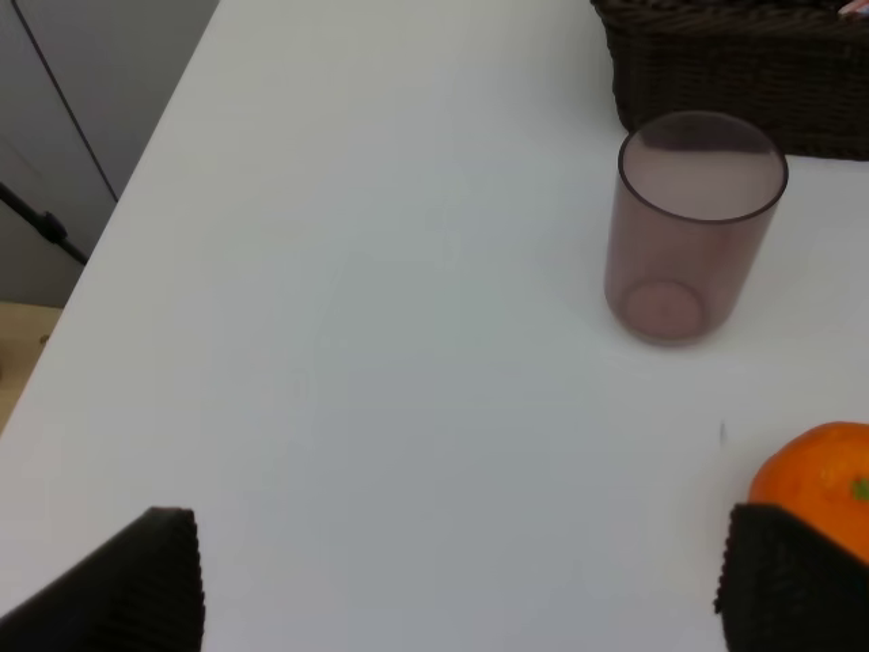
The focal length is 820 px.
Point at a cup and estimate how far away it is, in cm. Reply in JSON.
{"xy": [693, 224], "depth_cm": 30.9}
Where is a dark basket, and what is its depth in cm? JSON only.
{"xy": [747, 69], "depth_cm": 39.0}
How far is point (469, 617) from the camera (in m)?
0.325
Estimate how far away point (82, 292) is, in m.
0.417
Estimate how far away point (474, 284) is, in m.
0.420
